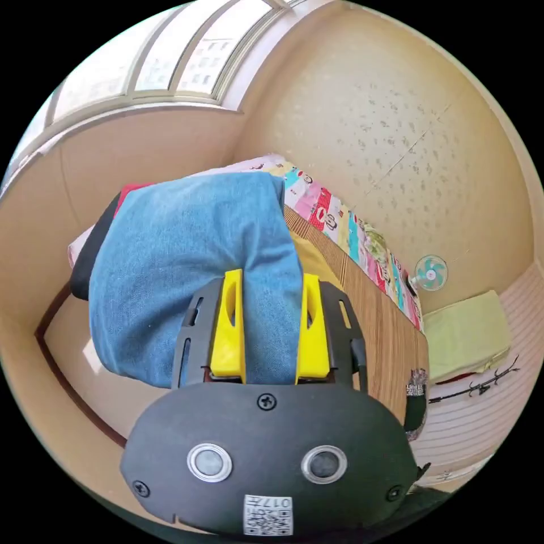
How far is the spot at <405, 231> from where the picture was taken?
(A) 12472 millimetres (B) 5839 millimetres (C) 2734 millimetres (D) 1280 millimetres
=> (D) 1280 millimetres
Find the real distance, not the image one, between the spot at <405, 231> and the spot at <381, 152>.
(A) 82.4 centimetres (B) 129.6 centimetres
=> (A) 82.4 centimetres
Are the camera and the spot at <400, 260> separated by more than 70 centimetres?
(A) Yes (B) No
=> (A) Yes
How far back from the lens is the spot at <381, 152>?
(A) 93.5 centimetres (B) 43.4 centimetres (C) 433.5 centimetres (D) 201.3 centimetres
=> (A) 93.5 centimetres
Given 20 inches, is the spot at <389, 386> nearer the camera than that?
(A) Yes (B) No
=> (B) No
